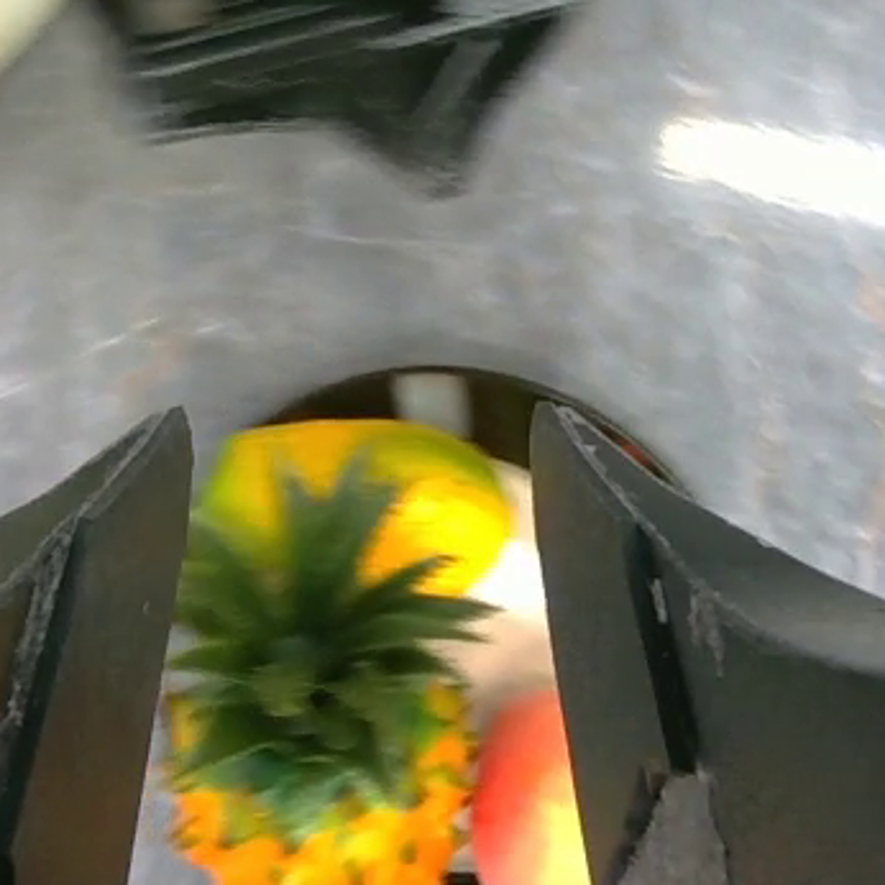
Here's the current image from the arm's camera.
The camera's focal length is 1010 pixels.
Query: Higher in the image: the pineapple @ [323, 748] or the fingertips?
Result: the fingertips
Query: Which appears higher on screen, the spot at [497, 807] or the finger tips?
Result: the finger tips
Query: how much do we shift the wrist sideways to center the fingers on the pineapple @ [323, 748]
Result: left: 1.2 centimeters
